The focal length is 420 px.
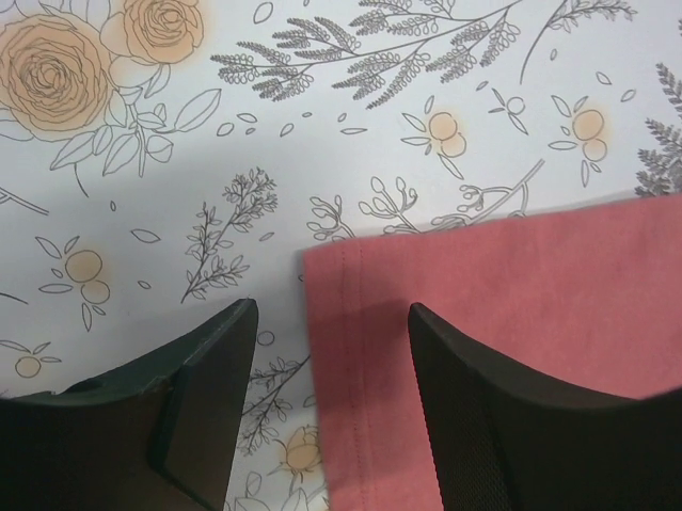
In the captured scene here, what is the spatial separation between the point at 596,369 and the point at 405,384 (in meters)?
0.080

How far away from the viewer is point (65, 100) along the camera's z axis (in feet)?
0.457

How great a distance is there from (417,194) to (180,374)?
10.7cm

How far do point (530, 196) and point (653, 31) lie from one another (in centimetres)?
7.8

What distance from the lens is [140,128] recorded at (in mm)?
143

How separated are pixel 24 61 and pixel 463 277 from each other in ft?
0.562

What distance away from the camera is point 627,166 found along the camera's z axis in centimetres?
16.5

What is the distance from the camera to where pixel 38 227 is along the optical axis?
0.142 m

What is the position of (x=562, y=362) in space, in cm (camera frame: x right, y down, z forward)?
(9.0, 4.3, 16.9)

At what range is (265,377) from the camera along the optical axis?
0.514 ft

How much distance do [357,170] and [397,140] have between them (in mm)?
19

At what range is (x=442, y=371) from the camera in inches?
3.99

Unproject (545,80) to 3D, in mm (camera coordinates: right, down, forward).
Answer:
(77, -66, 158)

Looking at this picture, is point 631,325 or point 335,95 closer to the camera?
point 335,95

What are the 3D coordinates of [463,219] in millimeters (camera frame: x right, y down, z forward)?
(46, -14, 159)

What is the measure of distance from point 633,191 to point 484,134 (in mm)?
66

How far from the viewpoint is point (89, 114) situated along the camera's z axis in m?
0.141

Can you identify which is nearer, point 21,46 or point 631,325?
point 21,46

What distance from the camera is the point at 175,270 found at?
0.149 meters

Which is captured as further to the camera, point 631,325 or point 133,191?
point 631,325

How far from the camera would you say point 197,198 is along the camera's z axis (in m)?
0.148
